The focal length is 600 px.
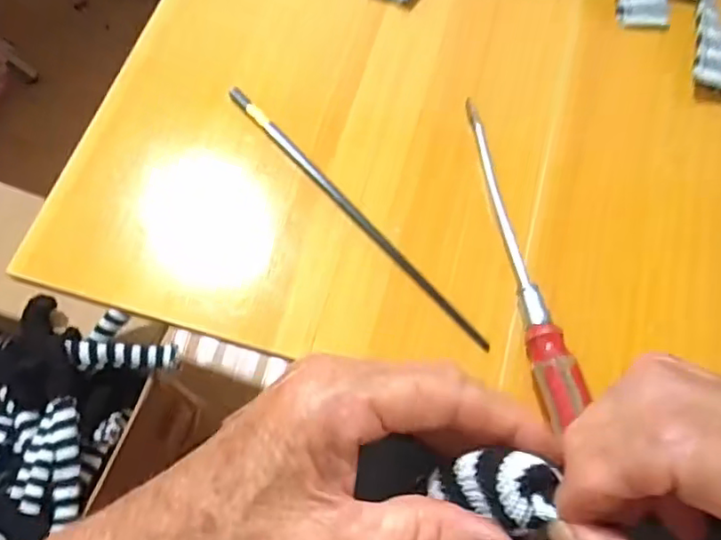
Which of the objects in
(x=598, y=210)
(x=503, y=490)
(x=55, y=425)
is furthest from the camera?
(x=55, y=425)

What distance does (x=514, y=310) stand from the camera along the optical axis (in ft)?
1.14

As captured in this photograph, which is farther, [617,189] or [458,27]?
[458,27]

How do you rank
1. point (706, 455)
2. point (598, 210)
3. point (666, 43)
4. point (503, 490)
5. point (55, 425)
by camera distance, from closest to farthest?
1. point (706, 455)
2. point (503, 490)
3. point (598, 210)
4. point (666, 43)
5. point (55, 425)

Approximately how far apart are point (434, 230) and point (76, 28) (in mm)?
1047

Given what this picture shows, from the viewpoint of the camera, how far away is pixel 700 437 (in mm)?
141

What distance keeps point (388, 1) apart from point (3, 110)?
2.892 ft

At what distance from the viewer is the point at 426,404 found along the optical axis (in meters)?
0.18

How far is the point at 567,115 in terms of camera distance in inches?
15.97

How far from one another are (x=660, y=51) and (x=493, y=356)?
260 millimetres

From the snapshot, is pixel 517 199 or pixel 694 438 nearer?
pixel 694 438

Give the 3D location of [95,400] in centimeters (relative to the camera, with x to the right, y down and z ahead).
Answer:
(-25.6, 12.6, 57.2)

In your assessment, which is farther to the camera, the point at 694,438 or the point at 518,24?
the point at 518,24

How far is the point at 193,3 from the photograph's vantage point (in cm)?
43.8

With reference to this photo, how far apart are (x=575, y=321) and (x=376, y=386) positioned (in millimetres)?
204

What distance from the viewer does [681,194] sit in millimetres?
383

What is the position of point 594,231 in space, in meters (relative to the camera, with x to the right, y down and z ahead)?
(0.143, -0.024, 0.372)

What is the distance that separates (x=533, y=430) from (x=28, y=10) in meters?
1.32

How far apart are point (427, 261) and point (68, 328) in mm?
408

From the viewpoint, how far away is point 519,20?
16.99 inches

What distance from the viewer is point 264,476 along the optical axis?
176 millimetres

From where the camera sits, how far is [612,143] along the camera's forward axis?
1.305ft

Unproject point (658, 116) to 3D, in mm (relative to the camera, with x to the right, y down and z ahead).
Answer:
(200, -103, 408)
